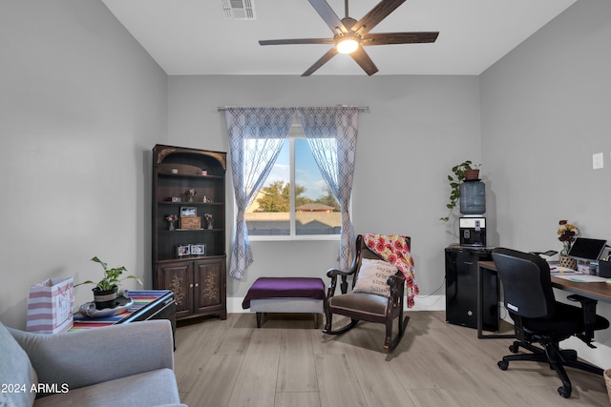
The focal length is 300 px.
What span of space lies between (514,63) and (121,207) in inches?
172

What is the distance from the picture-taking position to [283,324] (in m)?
3.35

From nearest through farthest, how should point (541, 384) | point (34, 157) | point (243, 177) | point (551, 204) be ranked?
point (34, 157) < point (541, 384) < point (551, 204) < point (243, 177)

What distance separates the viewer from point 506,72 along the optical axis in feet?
11.2

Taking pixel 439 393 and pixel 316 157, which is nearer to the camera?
pixel 439 393

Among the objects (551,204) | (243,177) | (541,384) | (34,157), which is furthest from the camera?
(243,177)

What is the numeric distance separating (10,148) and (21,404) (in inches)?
51.4

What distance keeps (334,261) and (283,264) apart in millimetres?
665

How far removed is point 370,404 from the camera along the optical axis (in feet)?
6.44

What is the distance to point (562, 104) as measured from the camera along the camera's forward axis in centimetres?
271

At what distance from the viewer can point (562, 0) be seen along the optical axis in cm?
253

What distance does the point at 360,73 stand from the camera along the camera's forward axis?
12.6 ft

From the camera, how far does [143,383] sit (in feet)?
4.56

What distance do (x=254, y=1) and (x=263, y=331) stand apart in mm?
3159

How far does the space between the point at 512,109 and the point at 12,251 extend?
4.50 m

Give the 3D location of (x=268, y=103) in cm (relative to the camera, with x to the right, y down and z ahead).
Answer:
(-48, -131, 387)

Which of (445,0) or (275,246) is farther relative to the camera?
(275,246)

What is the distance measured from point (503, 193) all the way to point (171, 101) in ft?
13.9

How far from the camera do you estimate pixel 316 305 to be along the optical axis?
318 centimetres

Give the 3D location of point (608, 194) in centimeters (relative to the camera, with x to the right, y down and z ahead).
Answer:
(236, -7, 231)

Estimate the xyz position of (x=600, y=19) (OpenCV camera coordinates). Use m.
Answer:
(2.34, -1.46, 2.35)

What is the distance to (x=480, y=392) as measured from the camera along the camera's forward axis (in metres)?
2.10

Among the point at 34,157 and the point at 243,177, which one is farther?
the point at 243,177
